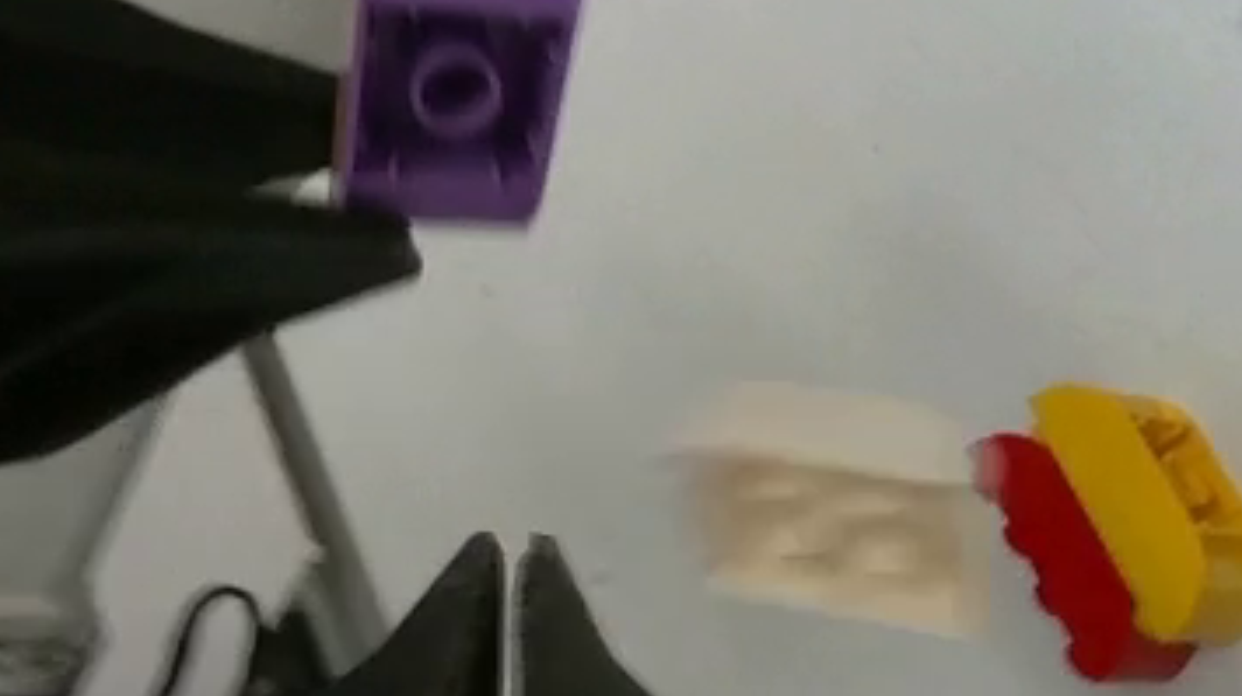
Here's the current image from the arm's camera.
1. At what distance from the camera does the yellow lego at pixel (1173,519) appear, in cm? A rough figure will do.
29 cm
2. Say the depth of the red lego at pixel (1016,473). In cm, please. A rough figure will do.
32 cm
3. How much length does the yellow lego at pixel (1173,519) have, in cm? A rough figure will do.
6 cm
